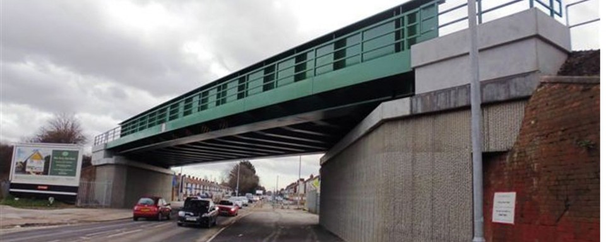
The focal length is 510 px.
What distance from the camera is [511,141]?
9.58m

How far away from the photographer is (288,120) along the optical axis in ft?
67.4

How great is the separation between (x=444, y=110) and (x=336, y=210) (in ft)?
41.2

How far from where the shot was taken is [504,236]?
30.6ft

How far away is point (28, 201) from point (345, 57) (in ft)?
107

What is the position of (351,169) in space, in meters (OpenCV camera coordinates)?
(1.86, 1.86, 19.44)

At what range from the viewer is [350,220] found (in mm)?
18703

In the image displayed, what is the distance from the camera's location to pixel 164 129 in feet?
99.0

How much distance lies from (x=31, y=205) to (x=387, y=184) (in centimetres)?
3396

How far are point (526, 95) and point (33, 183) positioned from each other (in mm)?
40404

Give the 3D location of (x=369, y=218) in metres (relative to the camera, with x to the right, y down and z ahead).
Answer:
(1.95, 2.86, 14.96)

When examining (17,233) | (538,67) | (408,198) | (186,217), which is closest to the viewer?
(538,67)

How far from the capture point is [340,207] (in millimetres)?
21875

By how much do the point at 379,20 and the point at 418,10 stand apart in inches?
106

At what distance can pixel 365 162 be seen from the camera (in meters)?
16.4

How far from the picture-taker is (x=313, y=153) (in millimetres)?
34875

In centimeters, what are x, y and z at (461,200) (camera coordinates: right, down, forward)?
(326, 163, 1055)

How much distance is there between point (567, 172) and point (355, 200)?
34.6 ft

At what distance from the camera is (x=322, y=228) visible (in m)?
28.7

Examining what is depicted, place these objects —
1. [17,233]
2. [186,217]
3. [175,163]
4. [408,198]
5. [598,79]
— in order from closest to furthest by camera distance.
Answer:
[598,79], [408,198], [17,233], [186,217], [175,163]

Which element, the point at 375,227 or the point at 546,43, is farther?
the point at 375,227

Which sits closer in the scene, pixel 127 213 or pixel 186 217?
pixel 186 217

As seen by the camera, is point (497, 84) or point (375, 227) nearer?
point (497, 84)
